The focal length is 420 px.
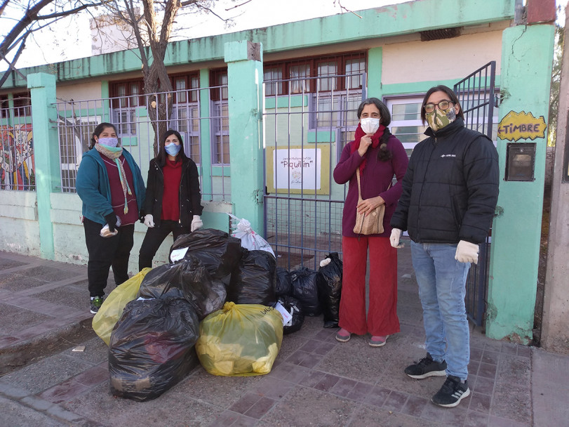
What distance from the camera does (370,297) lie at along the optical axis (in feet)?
11.4

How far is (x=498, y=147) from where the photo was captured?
11.0 ft

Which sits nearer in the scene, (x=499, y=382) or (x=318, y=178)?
(x=499, y=382)

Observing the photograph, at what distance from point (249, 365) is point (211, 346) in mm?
299

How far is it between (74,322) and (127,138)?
249 inches

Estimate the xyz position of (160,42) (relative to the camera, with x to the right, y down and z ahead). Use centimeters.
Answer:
(-179, -246, 605)

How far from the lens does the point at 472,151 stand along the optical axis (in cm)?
251

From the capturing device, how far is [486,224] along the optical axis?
7.94 ft

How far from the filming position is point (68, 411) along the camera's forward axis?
266 cm

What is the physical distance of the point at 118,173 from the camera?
429 cm

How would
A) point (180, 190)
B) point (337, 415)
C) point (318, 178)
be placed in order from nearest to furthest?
point (337, 415) → point (180, 190) → point (318, 178)

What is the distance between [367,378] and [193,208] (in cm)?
256

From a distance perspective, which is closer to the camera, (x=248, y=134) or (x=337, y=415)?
(x=337, y=415)

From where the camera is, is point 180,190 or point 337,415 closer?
point 337,415

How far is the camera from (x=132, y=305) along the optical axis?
9.75ft

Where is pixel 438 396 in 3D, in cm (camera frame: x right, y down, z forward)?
(97, 116, 265)

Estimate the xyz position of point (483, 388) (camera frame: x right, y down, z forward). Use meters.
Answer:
(1.35, 1.18, 2.84)

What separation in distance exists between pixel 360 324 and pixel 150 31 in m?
4.91

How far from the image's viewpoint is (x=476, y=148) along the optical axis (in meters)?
2.50

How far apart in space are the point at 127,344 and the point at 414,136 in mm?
6328

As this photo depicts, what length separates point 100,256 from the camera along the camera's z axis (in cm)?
422

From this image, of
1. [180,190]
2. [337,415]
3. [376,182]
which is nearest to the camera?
[337,415]

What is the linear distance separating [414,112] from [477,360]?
530 centimetres
